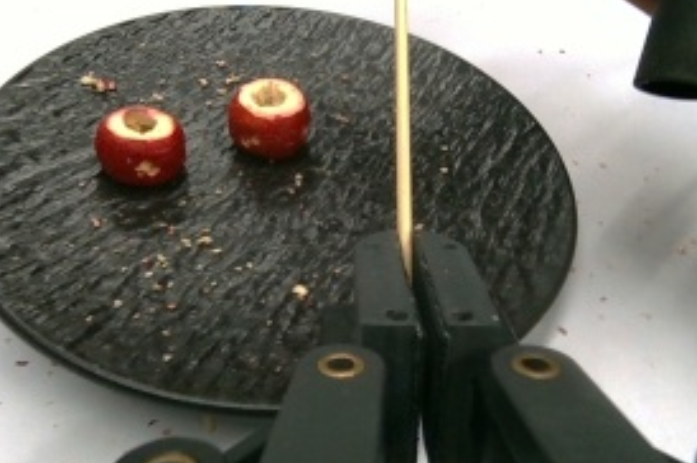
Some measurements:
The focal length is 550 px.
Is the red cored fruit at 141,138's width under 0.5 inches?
no

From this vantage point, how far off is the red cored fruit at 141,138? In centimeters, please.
Roughly 18 centimeters from the viewpoint.

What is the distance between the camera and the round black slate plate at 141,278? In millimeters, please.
Estimated at 159 millimeters.

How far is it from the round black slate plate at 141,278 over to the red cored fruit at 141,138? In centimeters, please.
Roughly 5 centimeters in a straight line.

